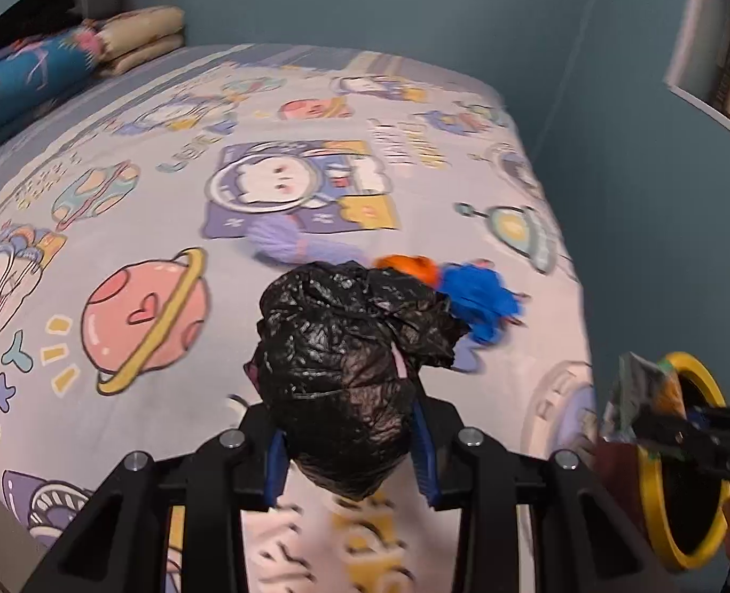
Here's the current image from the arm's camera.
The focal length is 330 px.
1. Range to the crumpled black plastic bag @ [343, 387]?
9.0 cm
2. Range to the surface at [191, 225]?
36.5 cm
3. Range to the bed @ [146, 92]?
71.1 cm
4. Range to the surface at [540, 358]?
31.1 cm
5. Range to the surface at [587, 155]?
93.6 cm
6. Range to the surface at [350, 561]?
17.3 cm
